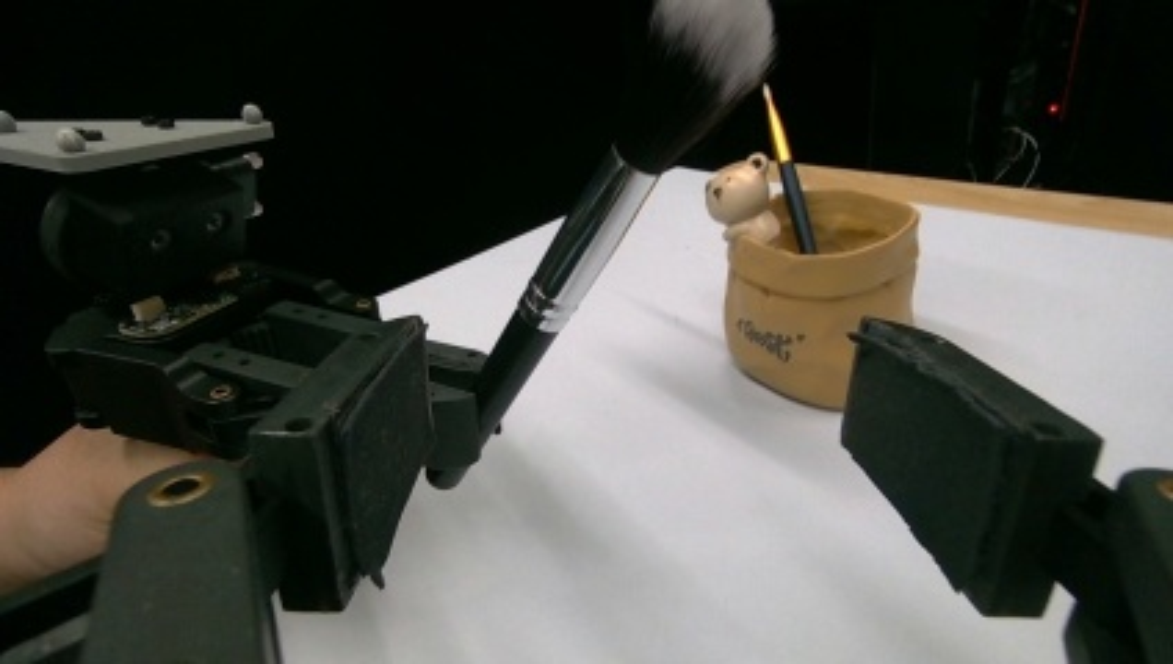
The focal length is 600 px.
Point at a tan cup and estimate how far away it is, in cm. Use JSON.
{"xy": [800, 297], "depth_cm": 24.2}
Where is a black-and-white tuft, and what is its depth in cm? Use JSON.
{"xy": [701, 53], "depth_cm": 9.9}
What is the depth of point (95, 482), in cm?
18.9
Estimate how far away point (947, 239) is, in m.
0.375
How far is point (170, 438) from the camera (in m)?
0.173
